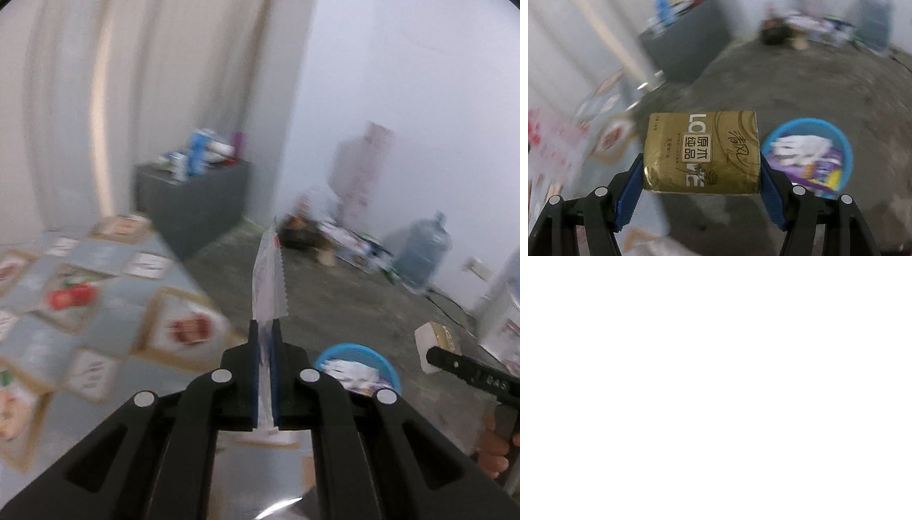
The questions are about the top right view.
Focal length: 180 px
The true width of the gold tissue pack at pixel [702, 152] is 4.5 centimetres.
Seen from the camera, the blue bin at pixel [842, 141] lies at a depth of 33.7 centimetres.
